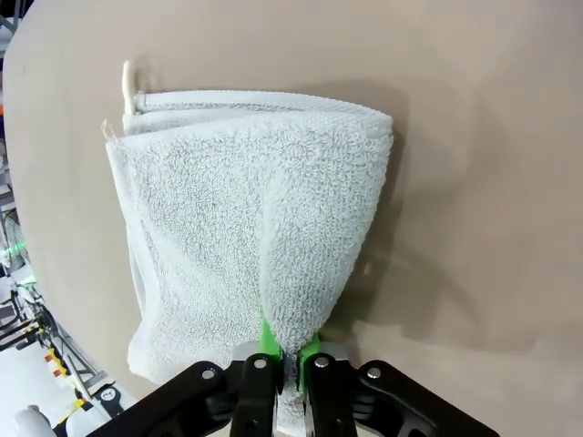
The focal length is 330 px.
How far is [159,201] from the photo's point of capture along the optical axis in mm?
158

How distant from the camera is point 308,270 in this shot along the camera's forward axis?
0.405ft

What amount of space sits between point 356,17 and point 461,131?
0.055m

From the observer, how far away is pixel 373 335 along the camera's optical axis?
0.464 ft

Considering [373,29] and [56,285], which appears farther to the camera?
[56,285]

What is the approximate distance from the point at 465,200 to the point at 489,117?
0.030 m

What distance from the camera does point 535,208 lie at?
9.0 cm

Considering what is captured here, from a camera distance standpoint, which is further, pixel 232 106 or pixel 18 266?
pixel 18 266

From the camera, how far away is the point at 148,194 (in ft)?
0.523

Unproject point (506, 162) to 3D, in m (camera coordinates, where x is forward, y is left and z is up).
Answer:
(0.091, -0.070, 0.021)

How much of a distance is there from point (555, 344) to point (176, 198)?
0.597 ft

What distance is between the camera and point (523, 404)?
0.108 meters

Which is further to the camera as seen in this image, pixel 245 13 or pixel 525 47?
pixel 245 13

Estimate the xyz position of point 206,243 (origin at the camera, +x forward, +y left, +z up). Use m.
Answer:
(0.154, 0.041, -0.009)

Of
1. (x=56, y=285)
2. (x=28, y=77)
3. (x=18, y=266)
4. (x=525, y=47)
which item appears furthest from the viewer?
(x=18, y=266)

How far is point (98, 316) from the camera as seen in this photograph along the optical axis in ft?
1.173

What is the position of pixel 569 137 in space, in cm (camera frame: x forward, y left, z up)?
(7.6, -8.9, 2.8)

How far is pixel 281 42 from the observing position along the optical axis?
120 mm

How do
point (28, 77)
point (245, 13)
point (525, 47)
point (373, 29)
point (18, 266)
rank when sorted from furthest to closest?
point (18, 266), point (28, 77), point (245, 13), point (373, 29), point (525, 47)

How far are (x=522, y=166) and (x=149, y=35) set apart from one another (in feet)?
0.649

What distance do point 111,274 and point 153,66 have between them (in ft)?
0.673

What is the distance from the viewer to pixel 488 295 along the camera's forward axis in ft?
0.353

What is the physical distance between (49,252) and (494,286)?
1.860 feet
